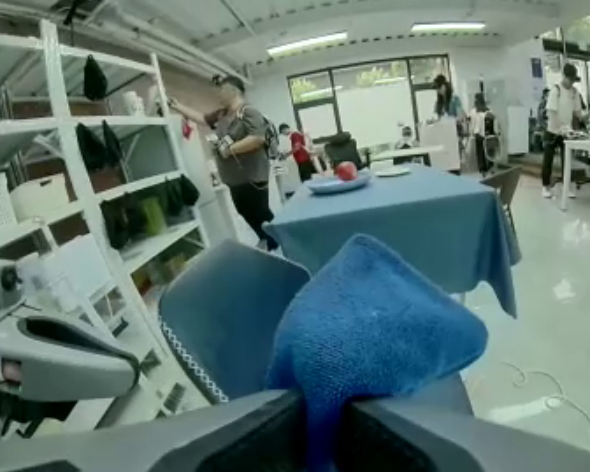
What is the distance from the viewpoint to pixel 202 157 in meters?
2.54

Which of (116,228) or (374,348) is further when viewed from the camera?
(116,228)

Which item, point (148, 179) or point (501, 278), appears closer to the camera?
point (501, 278)

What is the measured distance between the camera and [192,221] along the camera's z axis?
7.026 ft

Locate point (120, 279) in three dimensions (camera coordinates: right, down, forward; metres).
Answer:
(-0.958, 0.224, 1.315)

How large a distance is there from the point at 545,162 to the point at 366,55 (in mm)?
3748

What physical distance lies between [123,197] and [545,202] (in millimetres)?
4043

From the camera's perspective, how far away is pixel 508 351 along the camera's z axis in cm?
91.5

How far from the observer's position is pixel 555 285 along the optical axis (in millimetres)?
1179

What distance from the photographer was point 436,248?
0.64 metres

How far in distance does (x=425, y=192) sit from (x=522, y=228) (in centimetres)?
212.2

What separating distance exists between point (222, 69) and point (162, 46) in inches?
59.18

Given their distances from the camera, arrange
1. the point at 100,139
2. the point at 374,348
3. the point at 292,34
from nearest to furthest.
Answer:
the point at 374,348 < the point at 100,139 < the point at 292,34

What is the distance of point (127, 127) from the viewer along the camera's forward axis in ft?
5.42

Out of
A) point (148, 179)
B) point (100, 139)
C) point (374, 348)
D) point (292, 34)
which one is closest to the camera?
point (374, 348)

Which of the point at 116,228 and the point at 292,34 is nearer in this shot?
the point at 116,228

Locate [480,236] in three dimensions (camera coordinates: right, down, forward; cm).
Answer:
(49.3, -0.7, 61.1)

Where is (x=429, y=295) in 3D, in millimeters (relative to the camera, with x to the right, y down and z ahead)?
(64, 28, 115)

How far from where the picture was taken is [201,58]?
10.794 feet

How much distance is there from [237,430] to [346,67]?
226.76 inches

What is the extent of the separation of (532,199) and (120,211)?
13.342 feet

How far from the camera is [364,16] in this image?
3251 millimetres

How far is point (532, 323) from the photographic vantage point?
3.287 ft
